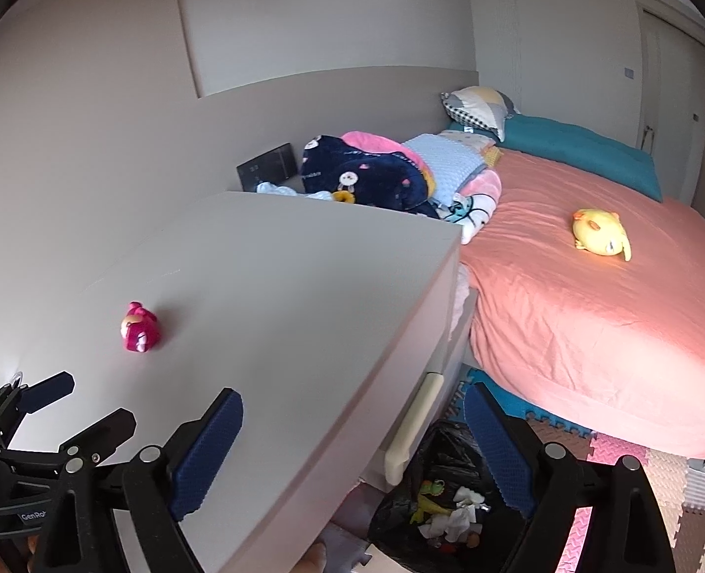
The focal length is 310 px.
Q1. Say the depth of the pink sheet @ column 599, row 321. Give it in m.
A1. 0.556m

Q2. Give me the depth of the yellow plush @ column 599, row 232. Give it in m.
A2. 0.662m

Q3. Find the distance between the black-lined trash bin @ column 443, row 511 and the camera. Give it in m.
A3. 0.621m

Q4. depth from camera for the point at column 271, row 215
Give it in m.
A4. 0.445m

Q5. distance camera the point at column 427, row 268
Give it in m.
A5. 0.302m

Q6. Tell me whether the point at column 275, row 542 is closer to the camera than the point at column 543, row 327.
A6. Yes

Q7. Taking depth into account, what's the distance between the yellow plush @ column 599, row 232 and the black-lined trash bin @ column 443, row 511 in m?
A7. 0.901m

